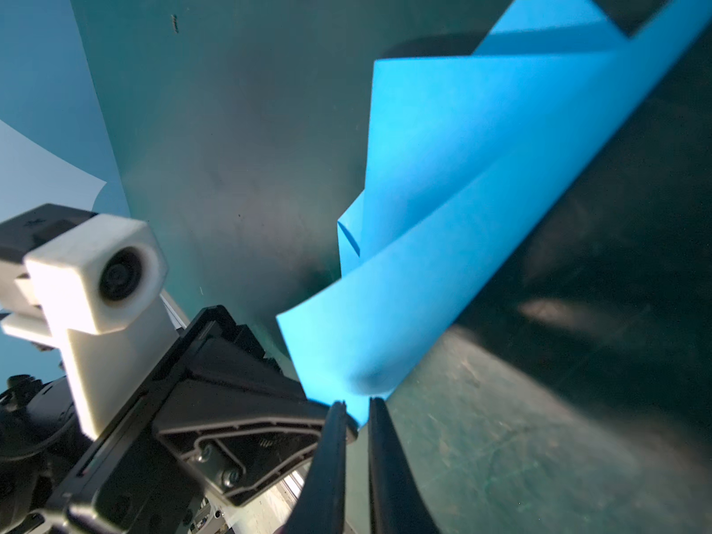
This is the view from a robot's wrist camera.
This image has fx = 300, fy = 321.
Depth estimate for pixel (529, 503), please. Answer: ~114 mm
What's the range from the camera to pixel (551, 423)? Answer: ~98 mm
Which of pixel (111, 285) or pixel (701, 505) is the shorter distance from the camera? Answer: pixel (701, 505)
